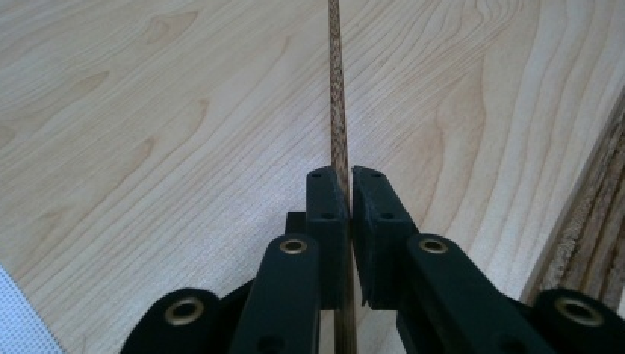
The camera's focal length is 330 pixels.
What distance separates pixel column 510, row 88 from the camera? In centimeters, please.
17 centimeters
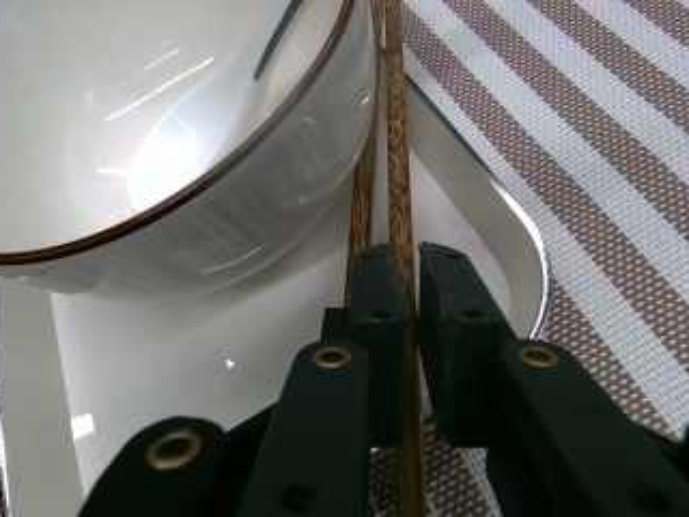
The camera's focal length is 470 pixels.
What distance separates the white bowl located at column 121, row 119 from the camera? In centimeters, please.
15 centimeters
